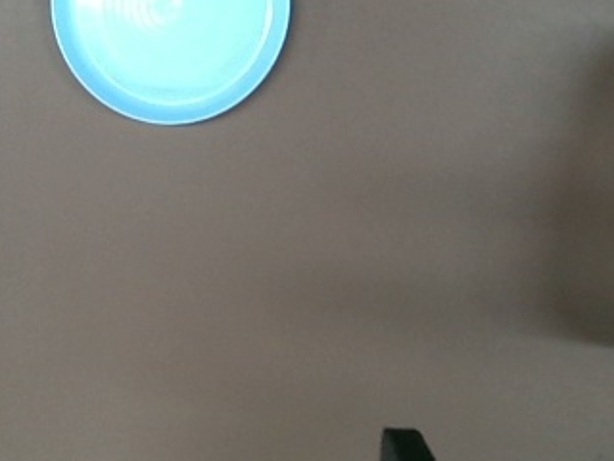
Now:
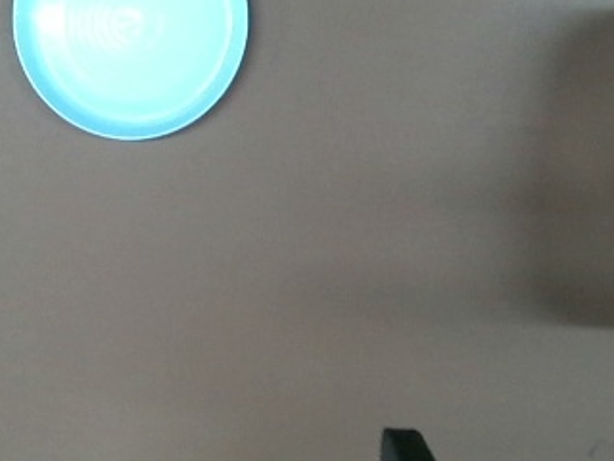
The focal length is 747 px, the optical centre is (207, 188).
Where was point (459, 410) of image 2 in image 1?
[464, 416]
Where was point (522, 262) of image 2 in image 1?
[541, 275]
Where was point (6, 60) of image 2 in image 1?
[41, 33]
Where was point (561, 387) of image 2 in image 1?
[567, 401]
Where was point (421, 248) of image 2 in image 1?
[441, 254]
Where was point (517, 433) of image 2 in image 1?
[519, 443]
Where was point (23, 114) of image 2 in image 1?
[54, 89]
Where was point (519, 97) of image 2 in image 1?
[553, 111]
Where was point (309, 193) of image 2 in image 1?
[335, 190]
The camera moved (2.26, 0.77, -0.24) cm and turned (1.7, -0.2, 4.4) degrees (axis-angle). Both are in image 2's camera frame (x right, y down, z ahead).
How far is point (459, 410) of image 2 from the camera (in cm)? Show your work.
In image 1: (464, 416)
Lens distortion: small
Without the rotation = (464, 416) rotated by (-1.7, 0.2, -4.4) degrees = (487, 420)
Parallax in x = 487 - 459 = 28 px
Pixels from centre = 487 - 207 = 280 px
Depth = (focal length * move right - pixels from centre * move ahead) / parallax = (747 * 2.26 - 280 * (-0.24)) / 28 = (1688.22 - (-67.2)) / 28 = 1755.42 / 28 = 62.7 cm
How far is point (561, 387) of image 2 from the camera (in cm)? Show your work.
In image 1: (567, 401)
Lens distortion: small
Without the rotation = (567, 401) rotated by (-1.7, 0.2, -4.4) degrees = (590, 397)
Parallax in x = 590 - 561 = 29 px
Pixels from centre = 590 - 207 = 383 px
Depth = (focal length * move right - pixels from centre * move ahead) / parallax = (747 * 2.26 - 383 * (-0.24)) / 29 = (1688.22 - (-91.92)) / 29 = 1780.14 / 29 = 61.4 cm
